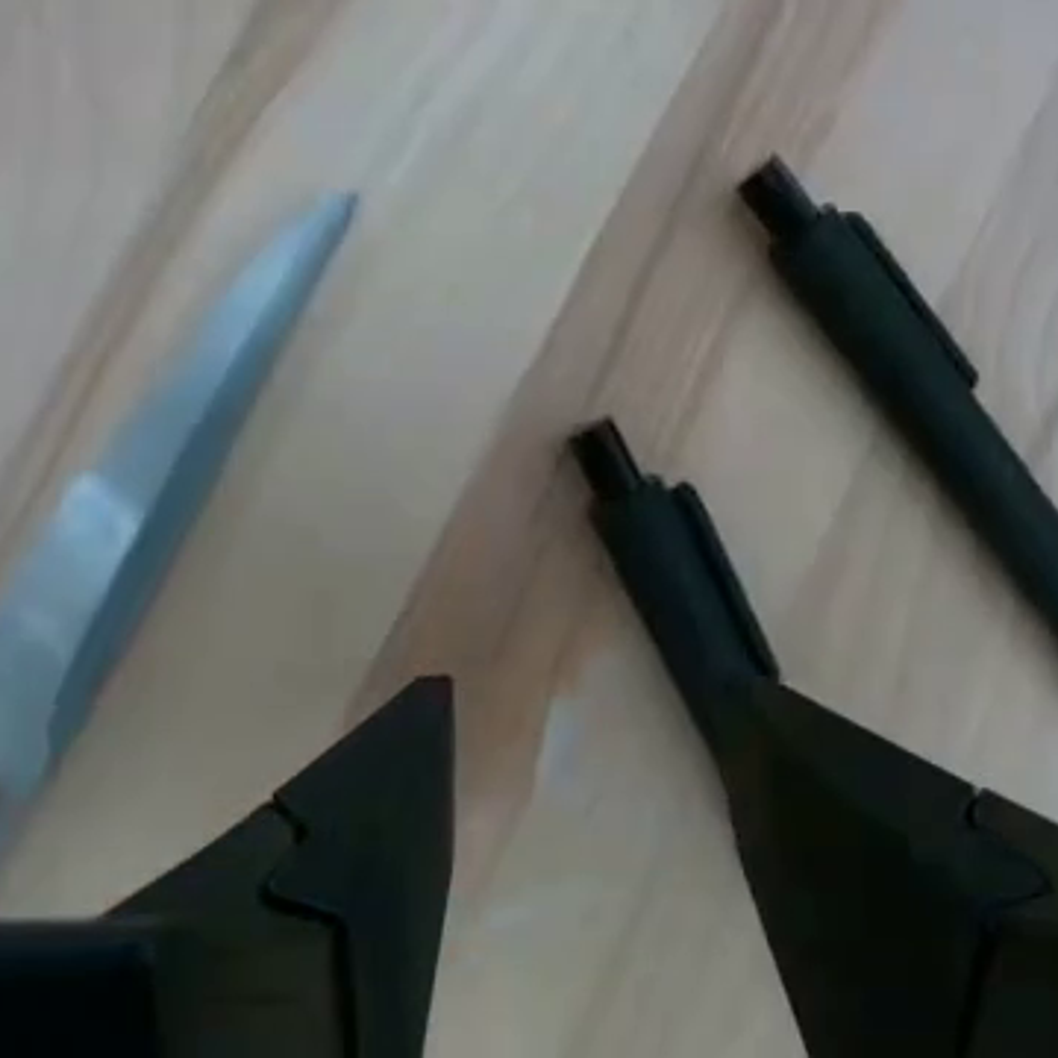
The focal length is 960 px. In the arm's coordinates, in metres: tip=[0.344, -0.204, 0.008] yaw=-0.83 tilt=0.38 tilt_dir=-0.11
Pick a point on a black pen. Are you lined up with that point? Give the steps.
Black pen: pixel (841, 274)
Where the gripper would land: (552, 685)
Gap right in the picture ≈ 0.035 m
Gap up in the picture ≈ 0.050 m
Picture right, in the arm's axes = (cos(yaw), sin(yaw)) = (cos(-0.83), sin(-0.83)) = (0.675, -0.738)
Picture up, in the arm's axes = (-sin(yaw), cos(yaw)) = (0.738, 0.675)
Move = gap right * picture right + gap up * picture up = 0.035 * (0.675, -0.738) + 0.050 * (0.738, 0.675) = (0.061, 0.008) m
New position = tip + move = (0.344, -0.204) + (0.061, 0.008) = (0.405, -0.196) m
Distance to move = sqrt(0.061^2 + 0.008^2) = 0.062 m
Lined up (within 0.02 m)? 0.062 >= 0.02, so no
